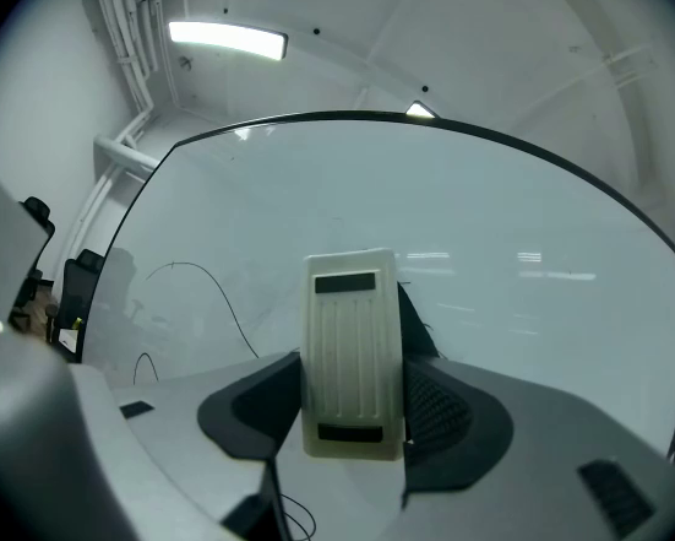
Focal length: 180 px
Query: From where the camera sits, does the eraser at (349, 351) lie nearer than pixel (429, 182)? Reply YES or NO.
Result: YES
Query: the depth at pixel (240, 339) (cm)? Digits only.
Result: 13.2
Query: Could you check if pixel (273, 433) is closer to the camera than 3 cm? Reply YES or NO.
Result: NO
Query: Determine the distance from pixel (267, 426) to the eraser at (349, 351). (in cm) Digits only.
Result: 4.9
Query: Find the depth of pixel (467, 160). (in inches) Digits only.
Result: 5.7
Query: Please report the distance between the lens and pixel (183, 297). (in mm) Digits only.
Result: 161
